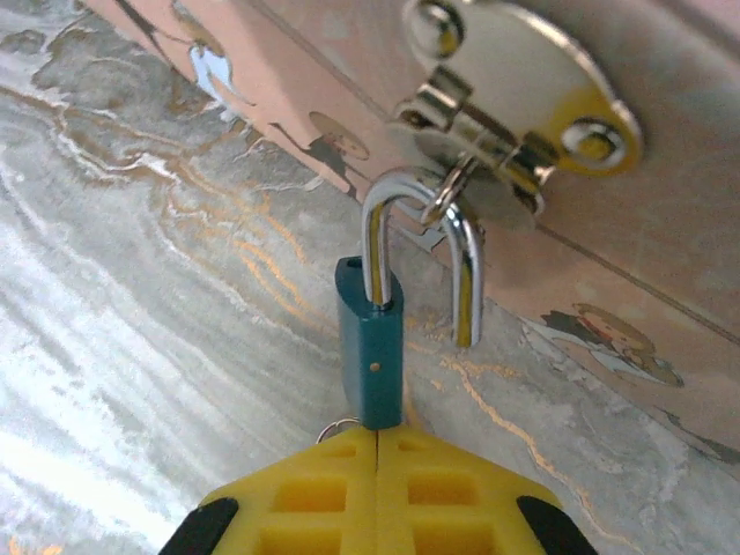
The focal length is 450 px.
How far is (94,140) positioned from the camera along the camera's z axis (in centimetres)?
11.0

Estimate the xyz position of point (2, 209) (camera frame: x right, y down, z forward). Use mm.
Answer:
(-88, -16, 107)

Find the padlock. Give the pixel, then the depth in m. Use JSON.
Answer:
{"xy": [370, 347], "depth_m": 0.081}

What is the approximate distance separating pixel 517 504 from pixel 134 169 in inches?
4.28

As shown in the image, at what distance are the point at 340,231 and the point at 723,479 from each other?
11.3cm

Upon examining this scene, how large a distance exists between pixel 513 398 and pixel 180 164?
10.0 cm

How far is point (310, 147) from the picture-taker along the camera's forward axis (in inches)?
3.87

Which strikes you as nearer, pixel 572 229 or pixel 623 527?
pixel 572 229

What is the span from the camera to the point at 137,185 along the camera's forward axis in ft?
0.359

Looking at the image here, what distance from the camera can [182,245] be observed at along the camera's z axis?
109 mm

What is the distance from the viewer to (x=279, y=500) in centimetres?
6.8

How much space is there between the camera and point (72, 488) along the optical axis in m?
0.100

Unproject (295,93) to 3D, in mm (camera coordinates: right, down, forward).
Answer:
(-13, -33, 79)

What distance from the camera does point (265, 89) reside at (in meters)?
0.086

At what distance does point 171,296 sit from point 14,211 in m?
0.043

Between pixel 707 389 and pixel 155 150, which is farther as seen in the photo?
pixel 155 150

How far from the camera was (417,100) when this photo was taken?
0.177 feet
